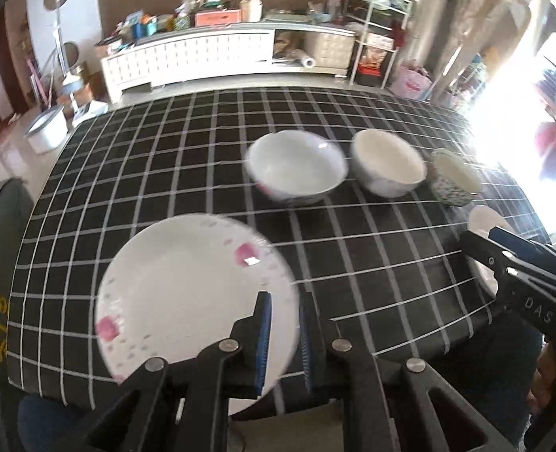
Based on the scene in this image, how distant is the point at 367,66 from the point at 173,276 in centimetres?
179.4

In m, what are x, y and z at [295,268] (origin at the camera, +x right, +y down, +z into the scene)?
(0.018, 0.044, 0.245)

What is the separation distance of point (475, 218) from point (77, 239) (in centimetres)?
56.5

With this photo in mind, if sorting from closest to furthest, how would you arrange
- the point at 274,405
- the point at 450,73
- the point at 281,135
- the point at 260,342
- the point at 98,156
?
the point at 260,342 < the point at 274,405 < the point at 281,135 < the point at 98,156 < the point at 450,73

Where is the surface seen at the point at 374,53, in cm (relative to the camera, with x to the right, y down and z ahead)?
(65.2, -119.9, 126.7)

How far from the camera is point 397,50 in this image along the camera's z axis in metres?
1.23

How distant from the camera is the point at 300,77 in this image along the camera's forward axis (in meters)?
1.42

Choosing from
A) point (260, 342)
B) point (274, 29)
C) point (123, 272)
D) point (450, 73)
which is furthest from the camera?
point (450, 73)

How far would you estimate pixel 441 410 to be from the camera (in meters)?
0.04

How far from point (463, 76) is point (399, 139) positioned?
213.9 centimetres

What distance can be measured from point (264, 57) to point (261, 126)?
4.235 ft

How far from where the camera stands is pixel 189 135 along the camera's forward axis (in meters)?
0.36

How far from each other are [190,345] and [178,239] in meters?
0.10

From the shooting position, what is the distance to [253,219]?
27.4cm

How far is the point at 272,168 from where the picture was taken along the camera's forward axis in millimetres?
284

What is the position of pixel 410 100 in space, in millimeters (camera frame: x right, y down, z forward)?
(364, -354, 535)

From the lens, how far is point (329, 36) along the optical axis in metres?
1.21

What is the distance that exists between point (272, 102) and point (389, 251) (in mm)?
347

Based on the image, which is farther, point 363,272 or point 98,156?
point 98,156

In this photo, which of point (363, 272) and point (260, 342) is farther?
point (363, 272)

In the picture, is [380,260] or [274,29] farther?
[274,29]

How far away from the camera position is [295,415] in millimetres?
168

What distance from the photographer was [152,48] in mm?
1012
